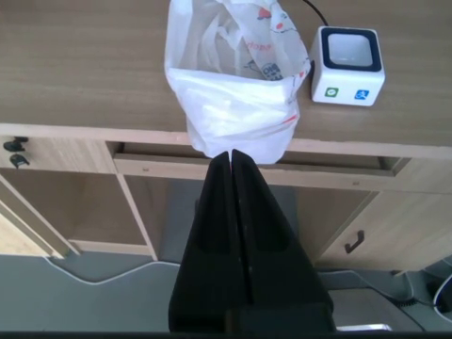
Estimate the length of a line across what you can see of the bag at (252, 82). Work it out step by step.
Real size ≈ 16.4 cm
Edges: (168, 82), (302, 82)
Size in pixels = 302 - 168 = 134 px
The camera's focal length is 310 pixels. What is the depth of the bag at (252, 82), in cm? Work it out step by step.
Depth = focal length · real size / size in pixels = 310 · 16.4 / 134 = 37.9 cm
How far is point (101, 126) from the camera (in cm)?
44.6
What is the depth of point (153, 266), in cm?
102.5
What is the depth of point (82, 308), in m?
0.95
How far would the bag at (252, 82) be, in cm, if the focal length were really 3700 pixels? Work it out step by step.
Depth = focal length · real size / size in pixels = 3700 · 16.4 / 134 = 452.8 cm
